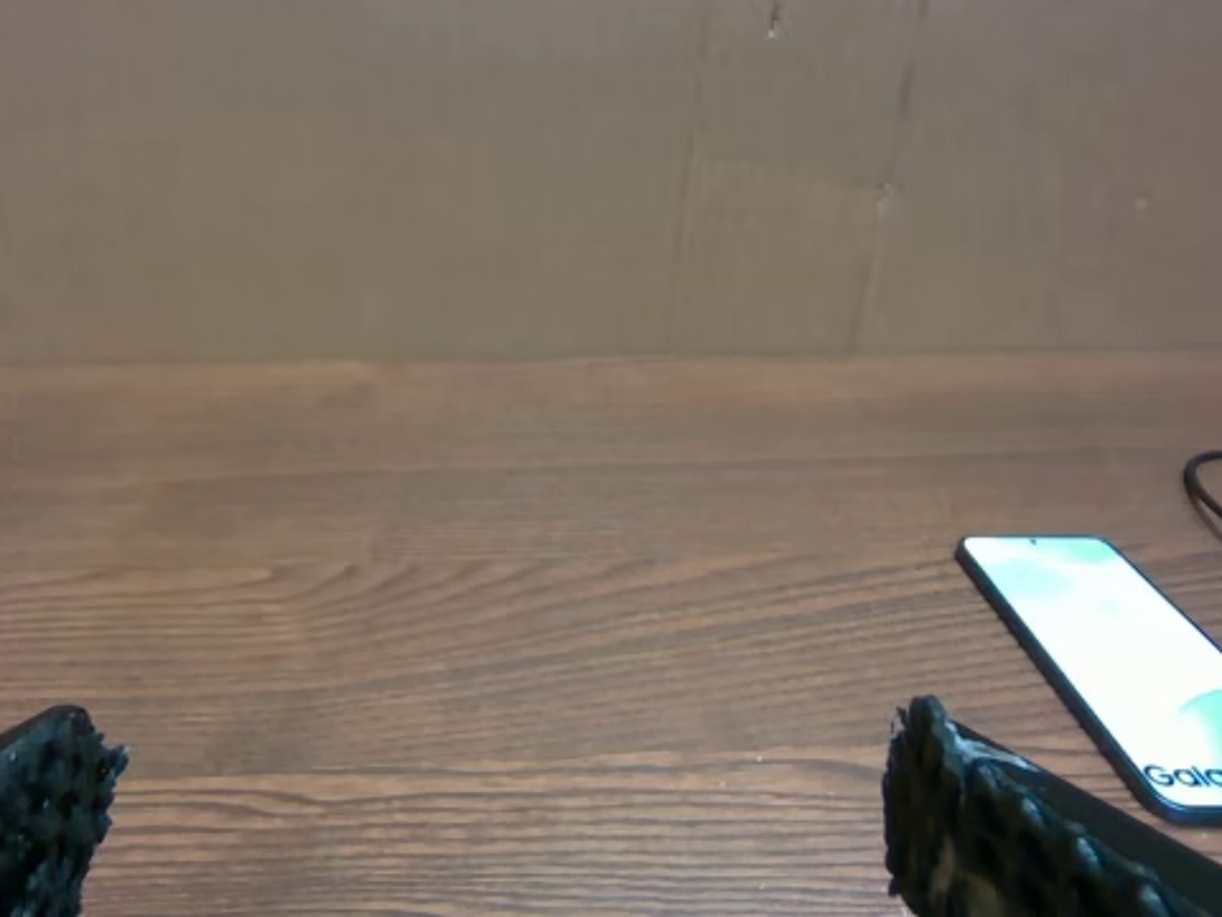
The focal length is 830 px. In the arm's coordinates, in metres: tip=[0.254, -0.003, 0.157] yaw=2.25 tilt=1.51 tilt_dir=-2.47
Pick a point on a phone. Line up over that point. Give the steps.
Phone: at (1215, 755)
Going straight down, the gripper lands: below the picture
Error right in the picture ≈ 0.260 m
Error up in the picture ≈ 0.139 m
Picture right, in the arm's axes = (cos(yaw), sin(yaw)) = (cos(2.25), sin(2.25)) = (-0.628, 0.778)
Picture up, in the arm's axes = (-sin(yaw), cos(yaw)) = (-0.778, -0.628)
Move = error right × picture right + error up × picture up = 0.260 × (-0.628, 0.778) + 0.139 × (-0.778, -0.628) = (-0.271, 0.115) m
New position = tip + move = (0.254, -0.003) + (-0.271, 0.115) = (-0.017, 0.112) m
Distance to move = √((-0.271)² + 0.115²) = 0.294 m
Already lined up (within 0.02 m)? 0.294 ≥ 0.02, so no
